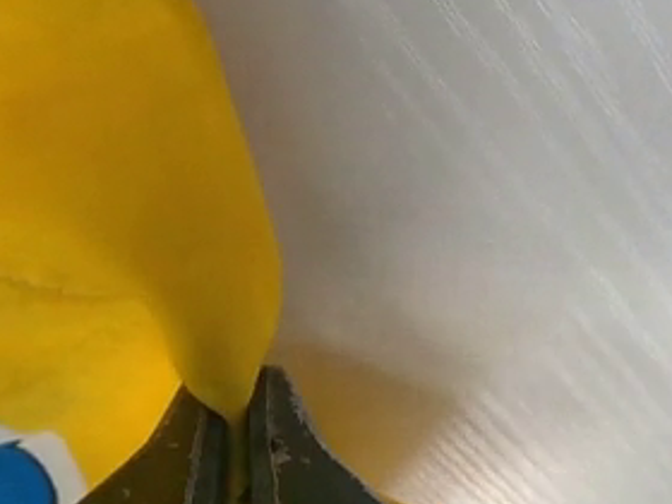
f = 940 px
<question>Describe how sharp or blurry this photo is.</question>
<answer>The photo is rather soft and blurry overall.</answer>
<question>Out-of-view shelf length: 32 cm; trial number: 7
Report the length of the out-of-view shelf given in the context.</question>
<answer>The out-of-view shelf is 32 cm long.</answer>
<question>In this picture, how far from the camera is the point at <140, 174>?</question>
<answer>5.0 inches.</answer>
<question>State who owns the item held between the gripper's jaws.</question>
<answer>The photo can't show who owns it, so I can't tell.</answer>
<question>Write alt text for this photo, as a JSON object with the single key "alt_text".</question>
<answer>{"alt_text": "Close-up of dark gripper jaws pinching a yellow piece of material above a shiny pale grey surface."}</answer>
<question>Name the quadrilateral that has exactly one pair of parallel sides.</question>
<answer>A trapezoid (trapezium in British English)</answer>
